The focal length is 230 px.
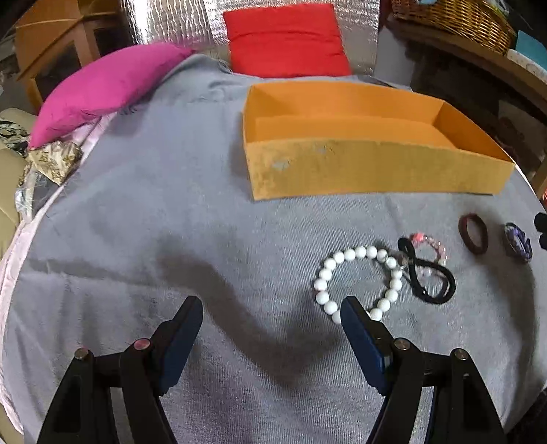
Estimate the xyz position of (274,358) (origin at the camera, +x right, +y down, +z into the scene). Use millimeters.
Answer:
(1, 90, 128)

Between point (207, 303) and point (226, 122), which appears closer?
point (207, 303)

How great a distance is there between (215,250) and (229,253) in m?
0.014

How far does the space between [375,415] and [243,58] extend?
0.838m

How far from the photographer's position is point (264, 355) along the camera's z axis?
0.426 ft

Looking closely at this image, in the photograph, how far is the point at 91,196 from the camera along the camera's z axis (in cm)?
26.1

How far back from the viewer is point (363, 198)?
20.8 cm

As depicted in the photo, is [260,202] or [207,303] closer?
[207,303]

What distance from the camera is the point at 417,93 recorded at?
0.953ft

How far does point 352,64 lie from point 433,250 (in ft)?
3.117

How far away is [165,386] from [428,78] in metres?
1.253

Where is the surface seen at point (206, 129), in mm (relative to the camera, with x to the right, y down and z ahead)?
(-108, -153, 335)

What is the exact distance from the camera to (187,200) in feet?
0.754

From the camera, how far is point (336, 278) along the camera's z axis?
16.1 cm

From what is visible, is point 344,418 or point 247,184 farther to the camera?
point 247,184

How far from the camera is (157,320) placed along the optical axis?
0.482ft

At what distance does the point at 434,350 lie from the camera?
0.375ft

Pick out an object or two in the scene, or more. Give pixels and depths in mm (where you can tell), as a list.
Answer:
- orange open box (373, 172): 191 mm
- black hair tie (431, 278)
- maroon bangle (473, 238)
- purple bead bracelet (518, 241)
- red pillow (287, 40)
- pink bead bracelet (427, 239)
